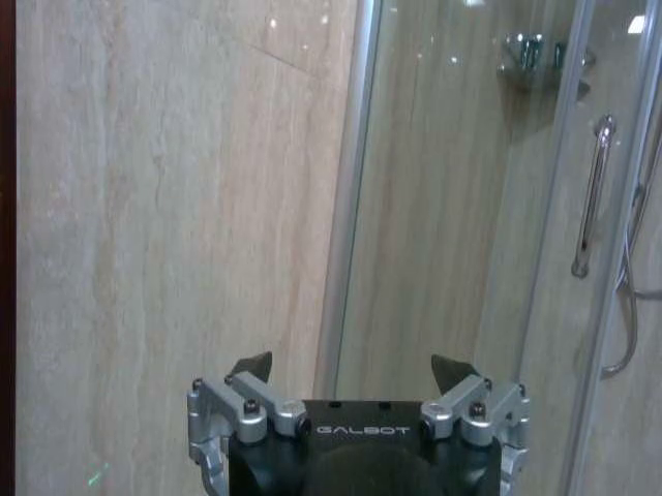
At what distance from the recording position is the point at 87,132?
0.424 meters

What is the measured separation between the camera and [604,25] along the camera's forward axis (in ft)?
1.341

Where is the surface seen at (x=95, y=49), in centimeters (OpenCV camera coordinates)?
(-29.6, -19.0, 41.7)

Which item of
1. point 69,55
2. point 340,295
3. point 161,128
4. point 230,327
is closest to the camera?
point 69,55

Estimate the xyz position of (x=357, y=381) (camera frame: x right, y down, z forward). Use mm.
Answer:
(48, 200, 694)

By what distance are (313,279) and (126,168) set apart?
0.365m

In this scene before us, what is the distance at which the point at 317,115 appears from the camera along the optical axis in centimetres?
64.3

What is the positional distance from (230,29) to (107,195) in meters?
0.256

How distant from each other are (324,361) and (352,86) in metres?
0.434

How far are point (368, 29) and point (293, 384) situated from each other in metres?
0.562

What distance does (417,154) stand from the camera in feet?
2.005

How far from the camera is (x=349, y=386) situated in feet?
2.325

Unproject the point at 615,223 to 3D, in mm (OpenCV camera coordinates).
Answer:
(356, -27, 422)

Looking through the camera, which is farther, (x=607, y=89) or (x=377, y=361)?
(x=377, y=361)

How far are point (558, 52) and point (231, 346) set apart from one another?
1.991ft

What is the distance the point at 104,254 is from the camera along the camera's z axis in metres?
0.457

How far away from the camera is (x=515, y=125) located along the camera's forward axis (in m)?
0.493

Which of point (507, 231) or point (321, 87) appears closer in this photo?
point (507, 231)

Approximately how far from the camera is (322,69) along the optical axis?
2.085 feet

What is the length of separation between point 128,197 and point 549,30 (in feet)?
1.991

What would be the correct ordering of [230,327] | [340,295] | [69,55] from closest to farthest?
[69,55], [230,327], [340,295]

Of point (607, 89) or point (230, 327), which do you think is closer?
point (607, 89)

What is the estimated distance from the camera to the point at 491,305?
20.11 inches
